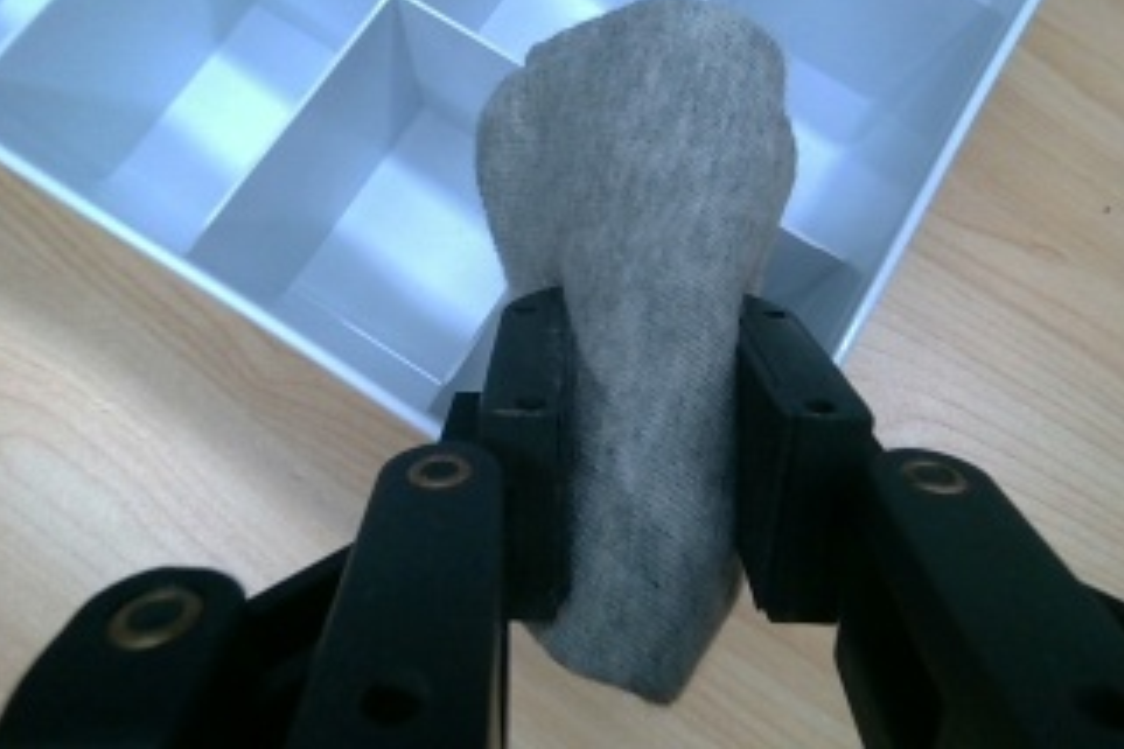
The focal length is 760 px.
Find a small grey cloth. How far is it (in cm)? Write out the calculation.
Pixel: (635, 134)
Endpoints: (618, 13), (696, 659)
Apparent span = sqrt((696 - 618)^2 + (659 - 13)^2) = 651 px
Actual span ≈ 7.9 cm
Distance from the camera = focal length * actual span / apparent span = 760 * 7.9 / 651 = 9.2 cm
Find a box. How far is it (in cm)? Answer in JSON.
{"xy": [229, 68], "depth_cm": 22.3}
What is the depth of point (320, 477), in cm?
20.7
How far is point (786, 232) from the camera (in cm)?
16.9
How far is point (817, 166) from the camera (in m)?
0.23
